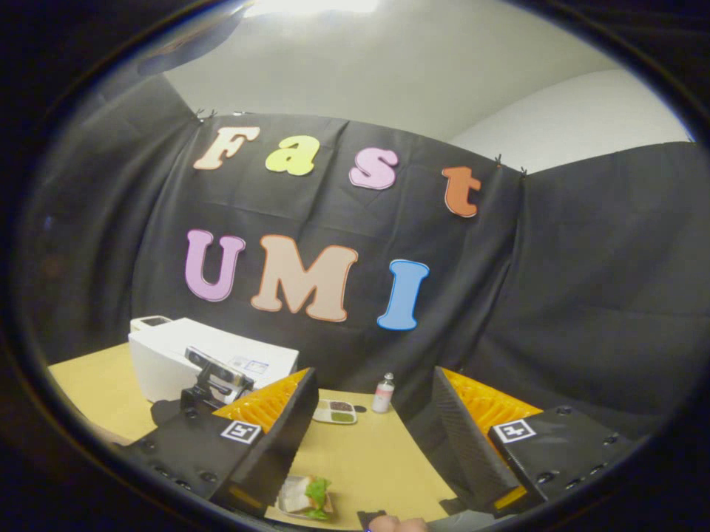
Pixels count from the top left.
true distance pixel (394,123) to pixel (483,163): 61.9in
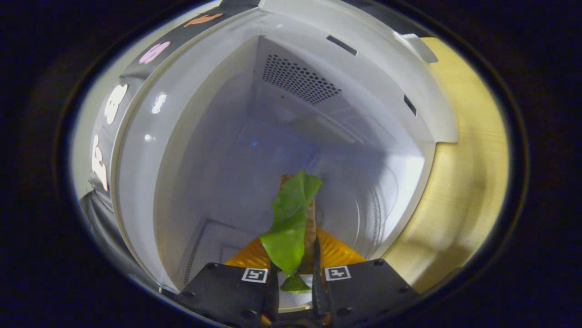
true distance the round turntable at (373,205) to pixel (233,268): 6.3in
